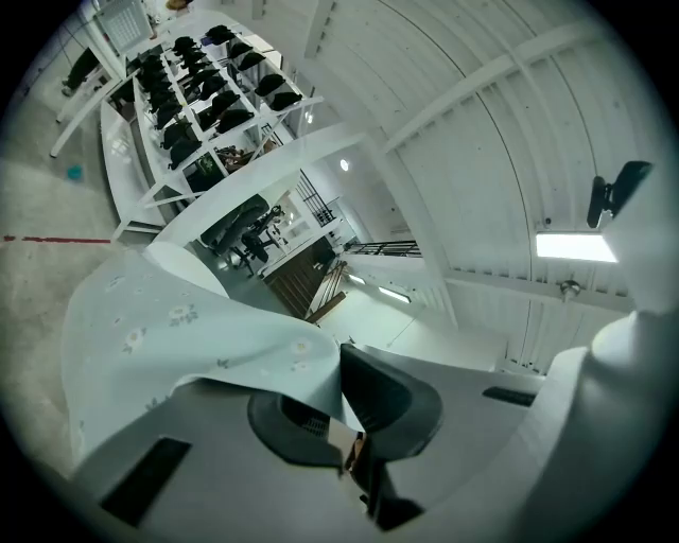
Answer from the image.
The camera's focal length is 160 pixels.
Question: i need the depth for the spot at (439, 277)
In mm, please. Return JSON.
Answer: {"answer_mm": 2258}

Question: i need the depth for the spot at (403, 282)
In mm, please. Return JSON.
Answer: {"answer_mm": 3689}

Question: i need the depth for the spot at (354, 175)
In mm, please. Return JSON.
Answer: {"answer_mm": 6760}

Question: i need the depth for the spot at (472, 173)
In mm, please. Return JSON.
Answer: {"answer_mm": 1189}

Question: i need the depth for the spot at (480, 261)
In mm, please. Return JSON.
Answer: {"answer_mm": 1723}

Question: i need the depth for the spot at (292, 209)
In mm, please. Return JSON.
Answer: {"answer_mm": 6808}

